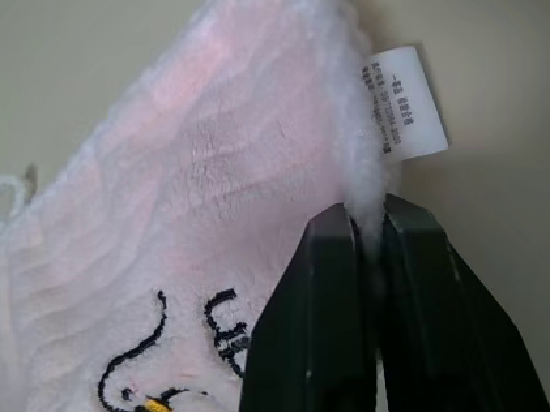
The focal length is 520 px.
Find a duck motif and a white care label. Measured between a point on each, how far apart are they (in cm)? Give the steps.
Duck motif: pixel (182, 357), depth ≈ 12.1 cm
White care label: pixel (404, 117), depth ≈ 10.8 cm
Difference in the image plane ≈ 7.4 cm
Depth difference = 12.1 − 10.8 = 1.3 cm
Distance = √(difference in the image plane² + depth difference²) = √(7.4² + 1.3²) = 7.5 cm
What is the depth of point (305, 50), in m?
0.113
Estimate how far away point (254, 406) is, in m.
0.060
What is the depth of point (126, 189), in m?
0.151
